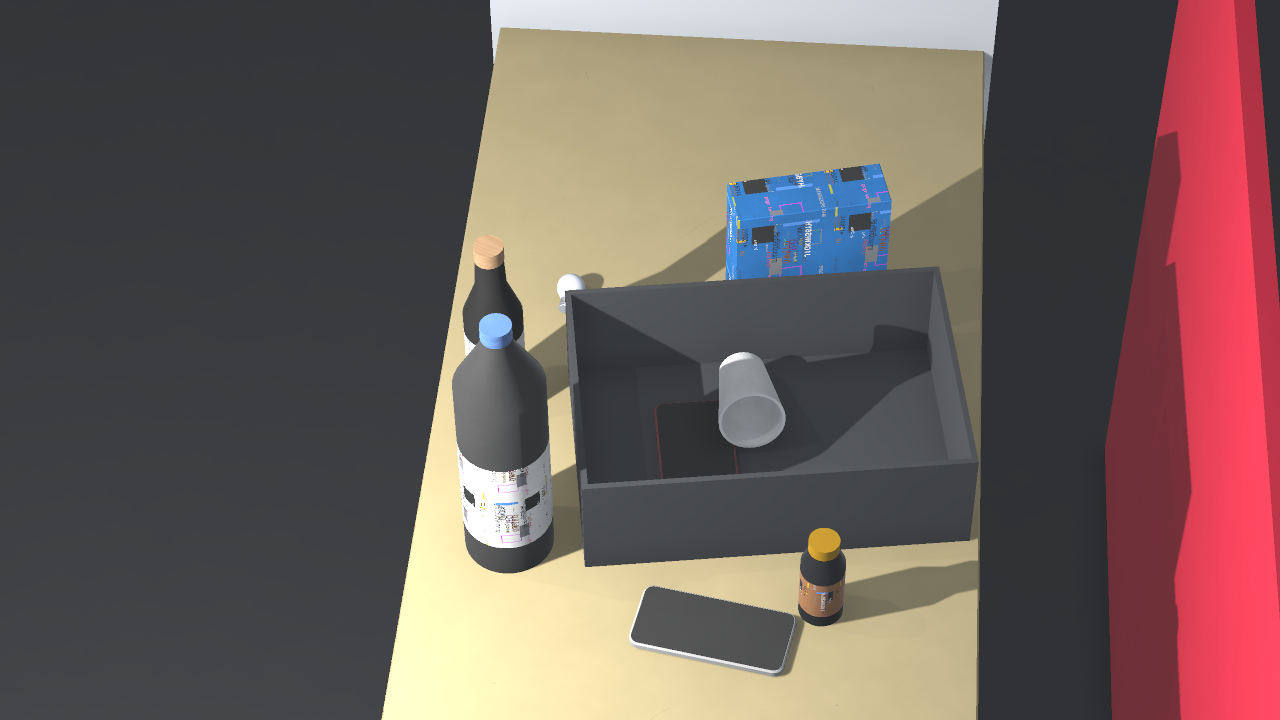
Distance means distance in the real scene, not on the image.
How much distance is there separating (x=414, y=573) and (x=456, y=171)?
1.47m

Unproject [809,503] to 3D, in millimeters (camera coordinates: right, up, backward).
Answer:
(163, -138, -2871)

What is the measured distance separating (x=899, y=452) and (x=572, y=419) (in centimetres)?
33.3

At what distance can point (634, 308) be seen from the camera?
3.02 metres

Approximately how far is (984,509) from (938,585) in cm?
98.5

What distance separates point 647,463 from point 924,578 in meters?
0.31

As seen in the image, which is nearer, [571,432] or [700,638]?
[700,638]

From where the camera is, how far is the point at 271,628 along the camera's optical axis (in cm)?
375.3

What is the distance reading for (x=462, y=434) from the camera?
278.5 centimetres

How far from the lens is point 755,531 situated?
9.504ft

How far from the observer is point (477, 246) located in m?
2.89

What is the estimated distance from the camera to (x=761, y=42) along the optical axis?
3424 millimetres

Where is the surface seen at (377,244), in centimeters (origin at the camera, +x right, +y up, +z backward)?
(-37.0, 16.3, -420.1)

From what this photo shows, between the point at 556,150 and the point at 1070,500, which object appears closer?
the point at 556,150

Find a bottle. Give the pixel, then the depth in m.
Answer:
(503, 451), 2.775 m

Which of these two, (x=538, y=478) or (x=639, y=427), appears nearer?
(x=538, y=478)

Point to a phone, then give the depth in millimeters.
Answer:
(713,630), 2854 millimeters

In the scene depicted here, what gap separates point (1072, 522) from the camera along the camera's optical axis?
3854 millimetres

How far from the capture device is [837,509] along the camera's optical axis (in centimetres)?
288.2
